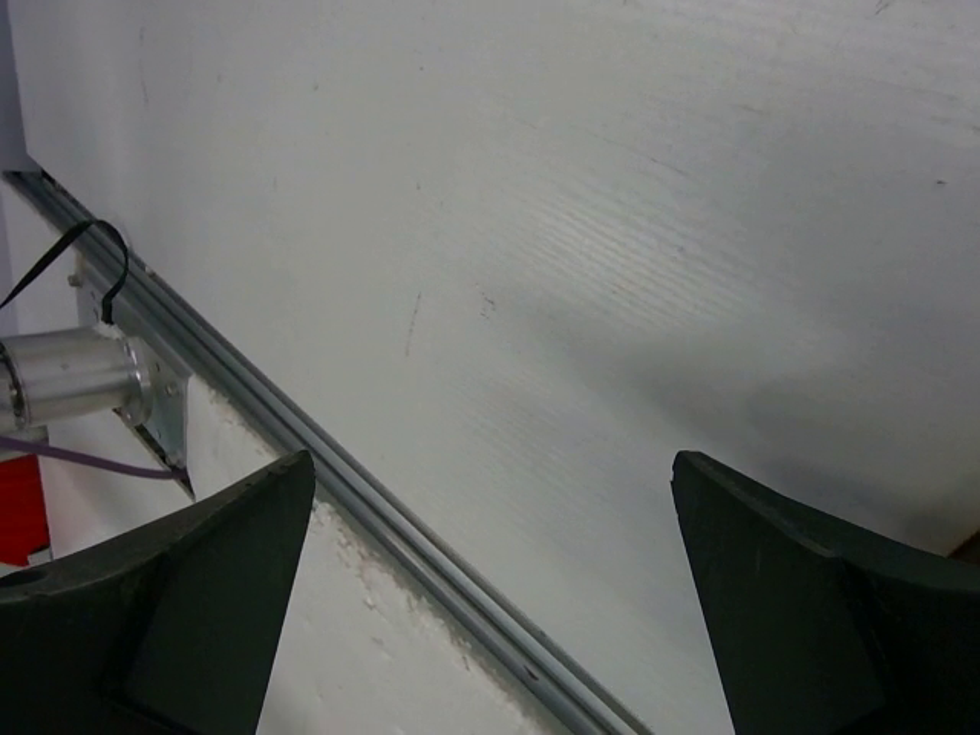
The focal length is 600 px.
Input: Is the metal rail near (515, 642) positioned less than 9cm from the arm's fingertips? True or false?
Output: False
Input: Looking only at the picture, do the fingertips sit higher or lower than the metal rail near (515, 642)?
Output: Higher
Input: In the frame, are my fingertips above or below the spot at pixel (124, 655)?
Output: Above
